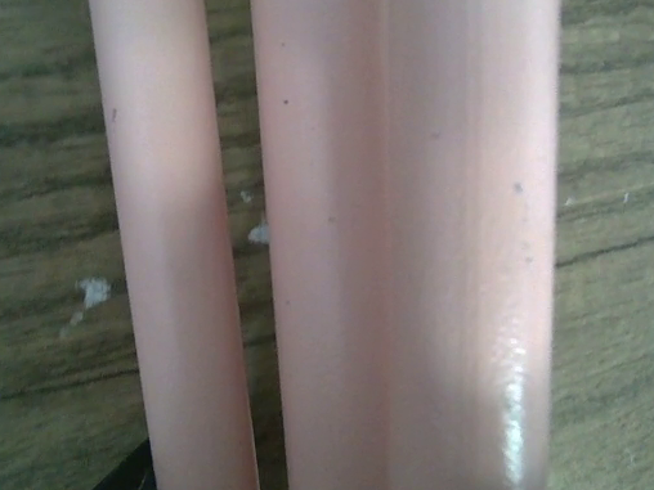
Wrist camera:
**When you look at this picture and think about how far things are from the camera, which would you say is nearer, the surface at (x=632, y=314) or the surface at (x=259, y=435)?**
the surface at (x=259, y=435)

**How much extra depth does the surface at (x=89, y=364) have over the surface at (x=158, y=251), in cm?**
2.1 cm

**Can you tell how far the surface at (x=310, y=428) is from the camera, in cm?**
7.0 cm

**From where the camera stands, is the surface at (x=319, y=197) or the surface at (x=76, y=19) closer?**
the surface at (x=319, y=197)

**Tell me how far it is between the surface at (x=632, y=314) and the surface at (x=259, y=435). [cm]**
10.4 cm

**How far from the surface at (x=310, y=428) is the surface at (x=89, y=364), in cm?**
4.7 cm

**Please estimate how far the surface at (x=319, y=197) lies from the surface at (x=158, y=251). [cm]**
2.4 cm

